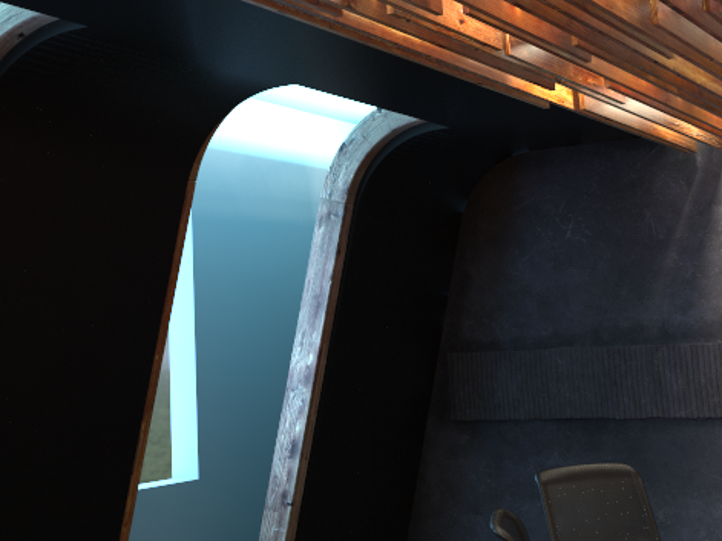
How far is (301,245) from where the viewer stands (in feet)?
32.7

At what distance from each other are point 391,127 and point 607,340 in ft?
7.18

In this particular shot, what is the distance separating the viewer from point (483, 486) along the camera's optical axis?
31.0 ft

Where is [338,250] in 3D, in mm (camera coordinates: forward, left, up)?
(8154, 139, 124)

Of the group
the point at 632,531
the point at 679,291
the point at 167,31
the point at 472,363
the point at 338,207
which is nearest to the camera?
the point at 167,31

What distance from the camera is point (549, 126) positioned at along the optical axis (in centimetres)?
814

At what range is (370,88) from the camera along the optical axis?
657cm

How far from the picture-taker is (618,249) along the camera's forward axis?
9.04 meters

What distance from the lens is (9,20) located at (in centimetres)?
507

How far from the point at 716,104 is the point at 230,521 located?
4.13 meters

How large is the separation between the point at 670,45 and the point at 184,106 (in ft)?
7.37

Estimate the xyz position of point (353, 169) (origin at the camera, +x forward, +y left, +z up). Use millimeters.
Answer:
(8102, 45, 604)

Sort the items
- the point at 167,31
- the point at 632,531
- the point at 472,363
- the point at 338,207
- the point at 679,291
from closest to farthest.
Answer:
the point at 167,31, the point at 632,531, the point at 338,207, the point at 679,291, the point at 472,363

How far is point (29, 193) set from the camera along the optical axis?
224 inches

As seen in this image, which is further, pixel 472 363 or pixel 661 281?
pixel 472 363

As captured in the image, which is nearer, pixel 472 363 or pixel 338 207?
pixel 338 207

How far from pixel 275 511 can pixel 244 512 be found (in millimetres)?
849

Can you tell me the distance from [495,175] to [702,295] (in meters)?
1.60

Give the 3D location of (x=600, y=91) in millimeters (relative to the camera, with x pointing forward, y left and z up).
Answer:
(6343, -1124, 840)

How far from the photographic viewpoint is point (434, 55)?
5.40 metres

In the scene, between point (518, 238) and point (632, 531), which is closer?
point (632, 531)

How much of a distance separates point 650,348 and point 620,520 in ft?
8.49

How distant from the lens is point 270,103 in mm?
9716
